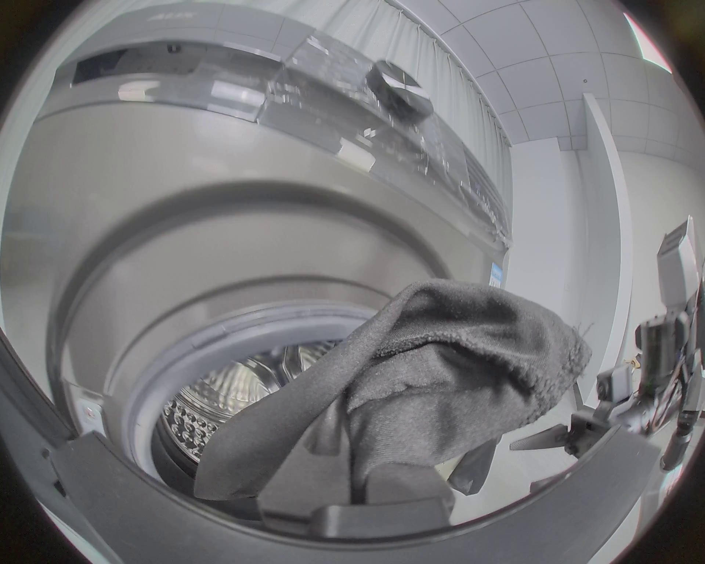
Assess if the surface at (417, 136) is at a larger distance from the camera than the surface at (231, 238). Reply YES or NO.
YES
Estimate how far the surface at (291, 284) lies from the surface at (417, 136) in the physical scene. Round it. Use a full sentence.
Taking depth into account, the surface at (417, 136) and the surface at (291, 284) are 14 centimetres apart.
Estimate, in the real 3D scene, the distance from the surface at (411, 240) to the surface at (231, 238). Round it. Use a full sentence.
The distance separating the surface at (411, 240) and the surface at (231, 238) is roughly 13 centimetres.
camera to the surface at (402, 282) distance pls
Round it. Use a full sentence.
The camera's distance to the surface at (402, 282) comes out to 16 centimetres.
If you measured straight from the surface at (285, 270) to the surface at (215, 133) with a ruler, what would you get? Round it. Use a full sentence.
A string stretched from the surface at (285, 270) to the surface at (215, 133) would measure 8 centimetres.
How far back from the lens is the surface at (215, 133)? Round it. Use a full sentence.
The distance from the camera to the surface at (215, 133) is 7 centimetres.
In terms of depth, which comes first from the camera: the surface at (411, 240) or the surface at (291, 284)? Use a full sentence.
In the depth comparison of the surface at (411, 240) and the surface at (291, 284), the closer one is the surface at (291, 284).
The surface at (285, 270) — depth? Round it. Use a full sentence.
Seen from the camera, the surface at (285, 270) lies at a depth of 11 centimetres.
